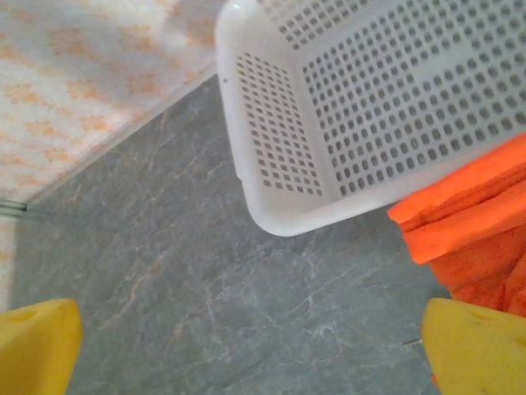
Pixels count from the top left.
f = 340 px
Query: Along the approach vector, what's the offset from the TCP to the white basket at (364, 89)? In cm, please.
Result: Estimated 29.0 cm.
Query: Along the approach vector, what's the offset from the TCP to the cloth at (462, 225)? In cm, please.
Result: Estimated 9.3 cm.
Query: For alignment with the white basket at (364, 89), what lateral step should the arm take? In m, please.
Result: Roughly 0.116 m to the right for the white basket at (364, 89).
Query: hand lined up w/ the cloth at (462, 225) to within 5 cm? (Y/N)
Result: N
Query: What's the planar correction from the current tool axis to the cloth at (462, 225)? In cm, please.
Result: To line the gripper up with the cloth at (462, 225) in its own frame, it should move 11.9 cm to the right and 3.0 cm down.
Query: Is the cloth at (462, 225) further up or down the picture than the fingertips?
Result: The cloth at (462, 225) is further up in the picture.
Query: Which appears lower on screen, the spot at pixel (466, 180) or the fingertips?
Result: The fingertips are lower in the image.
